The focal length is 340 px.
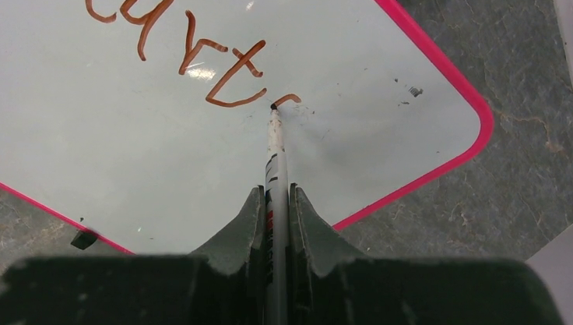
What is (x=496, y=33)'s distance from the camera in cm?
40.7

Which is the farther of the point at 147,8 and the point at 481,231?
the point at 481,231

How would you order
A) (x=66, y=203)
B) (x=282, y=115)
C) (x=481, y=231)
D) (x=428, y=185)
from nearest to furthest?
(x=282, y=115), (x=66, y=203), (x=428, y=185), (x=481, y=231)

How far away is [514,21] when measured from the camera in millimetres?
411

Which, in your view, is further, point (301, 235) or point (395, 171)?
point (395, 171)

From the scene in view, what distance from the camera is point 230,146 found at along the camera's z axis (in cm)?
20.1

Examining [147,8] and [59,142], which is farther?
[59,142]

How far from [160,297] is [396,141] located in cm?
16.6

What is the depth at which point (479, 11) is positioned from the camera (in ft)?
1.29

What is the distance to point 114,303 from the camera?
31 mm

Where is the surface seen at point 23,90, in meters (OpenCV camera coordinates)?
(-0.158, -0.043, 0.198)

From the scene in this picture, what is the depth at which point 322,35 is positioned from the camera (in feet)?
0.49

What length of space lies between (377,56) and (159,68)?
10.9cm

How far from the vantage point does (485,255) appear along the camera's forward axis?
476mm

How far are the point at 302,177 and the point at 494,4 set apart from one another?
36.5 centimetres

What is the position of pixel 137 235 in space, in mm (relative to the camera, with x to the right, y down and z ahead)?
(-127, 62, 286)

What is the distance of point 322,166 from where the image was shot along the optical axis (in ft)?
0.65

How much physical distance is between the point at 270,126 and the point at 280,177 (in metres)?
0.04

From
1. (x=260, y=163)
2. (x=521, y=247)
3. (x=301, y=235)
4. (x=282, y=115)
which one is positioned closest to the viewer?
(x=301, y=235)

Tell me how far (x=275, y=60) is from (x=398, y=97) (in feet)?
0.20

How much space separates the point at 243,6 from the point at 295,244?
0.11 meters

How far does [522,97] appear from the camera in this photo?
0.44 meters

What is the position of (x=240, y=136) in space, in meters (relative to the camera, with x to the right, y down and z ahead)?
(-0.026, -0.015, 0.194)
